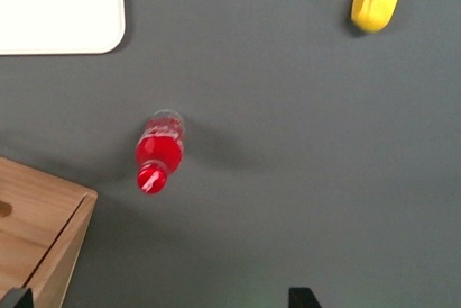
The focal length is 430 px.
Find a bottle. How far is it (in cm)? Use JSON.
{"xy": [159, 147], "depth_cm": 45.9}
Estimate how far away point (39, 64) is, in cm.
56.1
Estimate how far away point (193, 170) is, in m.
0.60
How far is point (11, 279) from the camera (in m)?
0.39
